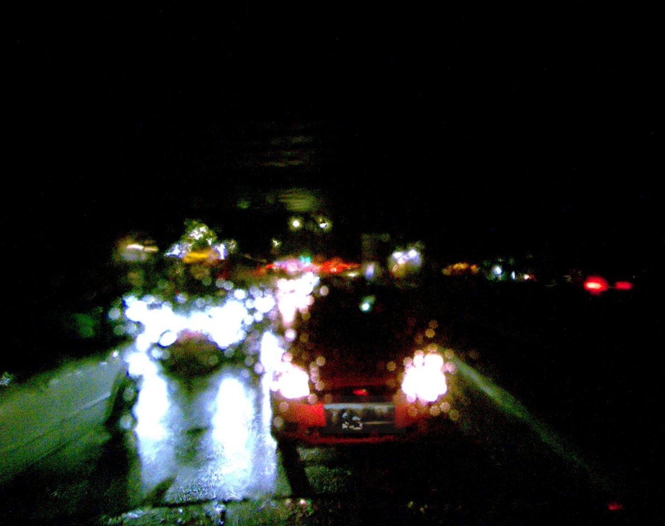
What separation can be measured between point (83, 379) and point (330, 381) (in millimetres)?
2191

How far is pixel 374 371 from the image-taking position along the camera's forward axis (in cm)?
371

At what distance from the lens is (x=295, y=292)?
35.1 metres

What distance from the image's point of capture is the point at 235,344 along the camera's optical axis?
847cm

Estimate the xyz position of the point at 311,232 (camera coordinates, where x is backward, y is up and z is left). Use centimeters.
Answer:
(-7487, 549, 356)

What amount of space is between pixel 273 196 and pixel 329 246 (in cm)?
5289

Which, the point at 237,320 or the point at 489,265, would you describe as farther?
the point at 489,265

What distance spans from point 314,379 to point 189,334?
17.6ft

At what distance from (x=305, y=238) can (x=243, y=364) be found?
70529mm

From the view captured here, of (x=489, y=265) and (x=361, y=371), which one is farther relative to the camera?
(x=489, y=265)

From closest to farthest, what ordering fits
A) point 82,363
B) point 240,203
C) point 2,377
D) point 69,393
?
point 2,377, point 69,393, point 82,363, point 240,203

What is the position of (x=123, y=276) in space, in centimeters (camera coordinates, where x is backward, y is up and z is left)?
(-2245, -70, 1069)

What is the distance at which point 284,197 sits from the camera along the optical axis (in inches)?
745

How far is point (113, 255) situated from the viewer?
21.8 m

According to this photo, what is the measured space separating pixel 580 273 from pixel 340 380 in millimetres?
49318

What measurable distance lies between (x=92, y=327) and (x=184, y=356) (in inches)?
160

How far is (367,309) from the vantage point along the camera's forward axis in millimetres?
5095

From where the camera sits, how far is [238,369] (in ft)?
26.3

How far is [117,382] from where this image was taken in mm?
4294

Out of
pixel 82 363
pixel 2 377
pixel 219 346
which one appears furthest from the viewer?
pixel 219 346

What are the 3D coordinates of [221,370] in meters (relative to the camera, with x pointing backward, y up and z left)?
(-8.14, -2.03, 2.10)

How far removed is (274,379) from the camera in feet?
13.3

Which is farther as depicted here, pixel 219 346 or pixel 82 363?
pixel 219 346
